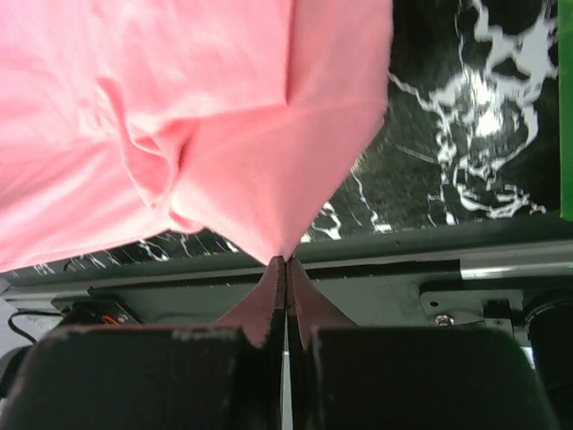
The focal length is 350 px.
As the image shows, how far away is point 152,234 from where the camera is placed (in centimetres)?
29.1

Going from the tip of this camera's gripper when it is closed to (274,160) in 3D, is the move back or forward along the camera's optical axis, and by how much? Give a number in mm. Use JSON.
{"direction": "forward", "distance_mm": 32}

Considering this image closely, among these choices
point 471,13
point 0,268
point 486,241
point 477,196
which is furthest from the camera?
point 0,268

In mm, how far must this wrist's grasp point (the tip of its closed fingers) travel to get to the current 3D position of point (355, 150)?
72

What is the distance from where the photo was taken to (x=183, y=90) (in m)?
0.209

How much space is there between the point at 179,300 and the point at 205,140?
28.1 cm

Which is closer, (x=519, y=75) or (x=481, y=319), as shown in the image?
(x=519, y=75)

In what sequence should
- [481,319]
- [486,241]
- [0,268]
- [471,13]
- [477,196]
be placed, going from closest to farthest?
[471,13] < [477,196] < [486,241] < [481,319] < [0,268]

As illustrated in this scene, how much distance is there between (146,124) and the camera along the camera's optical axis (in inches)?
8.97

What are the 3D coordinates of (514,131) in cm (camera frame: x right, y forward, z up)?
(11.6, 18.0, 4.5)

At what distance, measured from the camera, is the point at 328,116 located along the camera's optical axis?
0.179 m

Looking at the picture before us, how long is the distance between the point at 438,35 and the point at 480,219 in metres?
0.117

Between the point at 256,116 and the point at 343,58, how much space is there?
2.18 inches

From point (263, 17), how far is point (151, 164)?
0.407 ft

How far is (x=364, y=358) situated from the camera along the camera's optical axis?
0.105 feet

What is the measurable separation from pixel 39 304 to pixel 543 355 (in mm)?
762

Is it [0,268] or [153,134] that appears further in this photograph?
[0,268]

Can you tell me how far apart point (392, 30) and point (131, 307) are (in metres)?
0.488

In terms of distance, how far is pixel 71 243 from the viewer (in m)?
0.304

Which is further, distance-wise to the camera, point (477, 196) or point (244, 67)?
point (477, 196)

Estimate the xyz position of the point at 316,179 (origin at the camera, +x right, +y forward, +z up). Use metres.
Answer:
(0.013, 0.172, 0.019)

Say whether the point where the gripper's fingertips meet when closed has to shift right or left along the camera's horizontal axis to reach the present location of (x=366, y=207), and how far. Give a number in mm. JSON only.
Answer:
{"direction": "right", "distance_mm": 55}

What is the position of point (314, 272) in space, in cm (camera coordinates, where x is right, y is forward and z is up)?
(2.2, 31.4, -4.8)

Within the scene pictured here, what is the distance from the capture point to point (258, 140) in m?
0.190

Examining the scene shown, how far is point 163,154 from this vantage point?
0.755 feet

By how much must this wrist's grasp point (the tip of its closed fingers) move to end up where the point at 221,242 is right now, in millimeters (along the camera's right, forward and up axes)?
(-63, 182, -3)

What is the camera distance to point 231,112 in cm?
20.4
